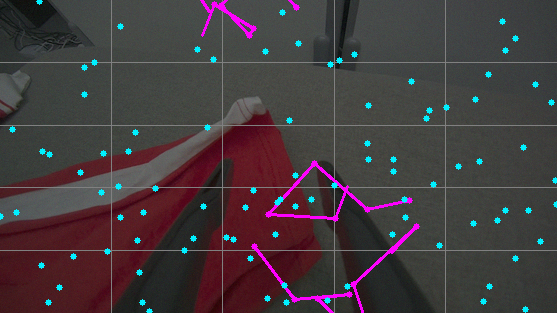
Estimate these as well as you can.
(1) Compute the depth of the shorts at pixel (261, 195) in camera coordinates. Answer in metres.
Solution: 0.16 m
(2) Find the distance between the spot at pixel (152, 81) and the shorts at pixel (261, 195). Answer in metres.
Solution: 0.25 m
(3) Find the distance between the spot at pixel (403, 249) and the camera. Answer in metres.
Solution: 0.15 m
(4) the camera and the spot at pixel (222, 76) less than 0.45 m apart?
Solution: Yes
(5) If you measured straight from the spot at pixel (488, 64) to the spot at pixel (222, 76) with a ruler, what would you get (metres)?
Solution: 0.53 m
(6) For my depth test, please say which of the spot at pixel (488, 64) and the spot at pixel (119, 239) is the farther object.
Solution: The spot at pixel (488, 64)
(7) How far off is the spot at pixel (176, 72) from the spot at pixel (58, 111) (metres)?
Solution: 0.17 m
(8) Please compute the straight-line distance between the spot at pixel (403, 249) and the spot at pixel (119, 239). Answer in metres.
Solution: 0.21 m
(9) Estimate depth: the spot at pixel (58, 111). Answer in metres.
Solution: 0.29 m
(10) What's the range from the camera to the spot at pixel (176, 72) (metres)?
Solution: 0.30 m
